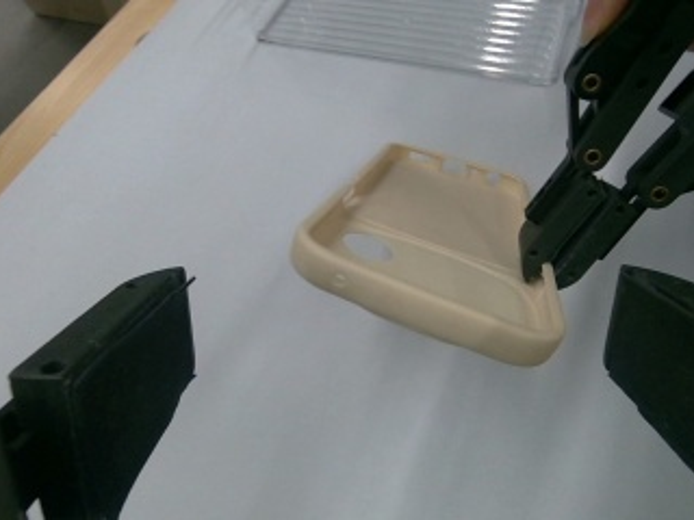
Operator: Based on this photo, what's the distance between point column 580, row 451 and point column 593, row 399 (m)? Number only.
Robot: 0.025
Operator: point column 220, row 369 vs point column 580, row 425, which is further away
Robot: point column 220, row 369
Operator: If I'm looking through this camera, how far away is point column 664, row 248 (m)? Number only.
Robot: 0.247
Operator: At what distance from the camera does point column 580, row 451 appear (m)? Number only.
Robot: 0.210
